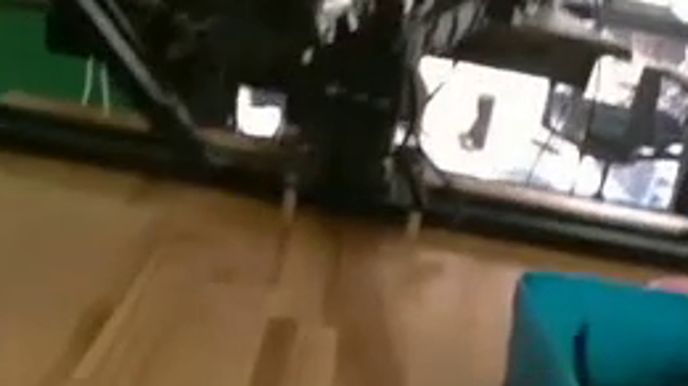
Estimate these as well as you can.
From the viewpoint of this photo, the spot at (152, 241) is 62.2 cm away.
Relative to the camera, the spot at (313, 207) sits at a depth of 74.9 cm.
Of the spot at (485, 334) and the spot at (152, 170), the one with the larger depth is the spot at (152, 170).
